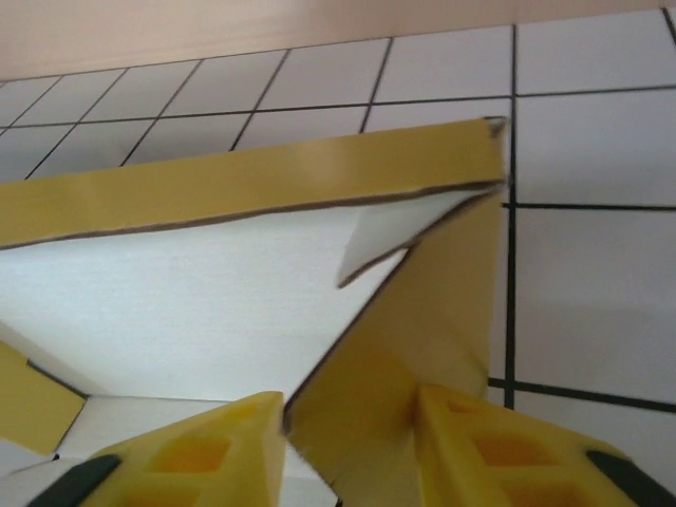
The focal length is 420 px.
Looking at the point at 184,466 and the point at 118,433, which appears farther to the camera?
the point at 118,433

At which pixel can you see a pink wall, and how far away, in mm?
[211, 32], 405 mm

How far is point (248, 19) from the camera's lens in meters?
0.384

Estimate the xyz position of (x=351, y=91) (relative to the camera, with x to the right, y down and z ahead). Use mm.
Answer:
(11, -131, 328)

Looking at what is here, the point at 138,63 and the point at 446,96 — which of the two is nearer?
the point at 446,96

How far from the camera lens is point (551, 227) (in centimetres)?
21.1

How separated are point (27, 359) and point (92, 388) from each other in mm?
32

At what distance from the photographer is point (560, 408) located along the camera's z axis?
161mm

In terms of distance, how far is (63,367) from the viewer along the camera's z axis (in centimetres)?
19.2

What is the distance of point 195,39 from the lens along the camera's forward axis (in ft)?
1.363

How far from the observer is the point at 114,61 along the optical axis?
0.463 metres

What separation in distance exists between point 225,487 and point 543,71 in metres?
0.324

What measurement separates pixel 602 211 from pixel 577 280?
45mm

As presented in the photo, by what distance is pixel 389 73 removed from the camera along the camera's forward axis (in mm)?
332

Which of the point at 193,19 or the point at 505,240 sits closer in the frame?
the point at 505,240

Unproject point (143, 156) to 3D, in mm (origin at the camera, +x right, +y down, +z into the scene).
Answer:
(-161, -84, 343)

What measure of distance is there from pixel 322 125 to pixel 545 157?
0.154 meters

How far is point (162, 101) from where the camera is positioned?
15.51 inches
